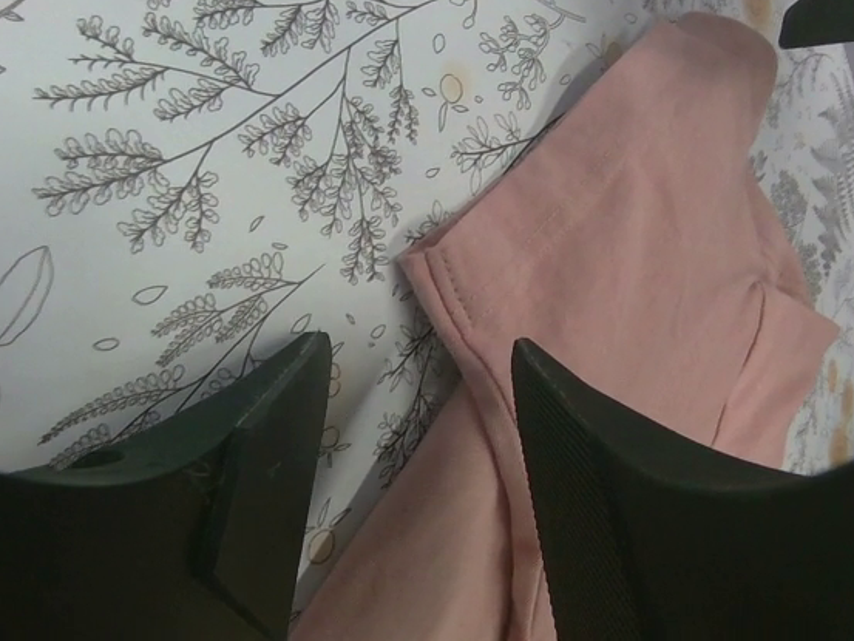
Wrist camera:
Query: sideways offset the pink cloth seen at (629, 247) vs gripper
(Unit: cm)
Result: 6.9 cm to the right
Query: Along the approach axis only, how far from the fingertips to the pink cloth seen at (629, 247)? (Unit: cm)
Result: 5.2 cm
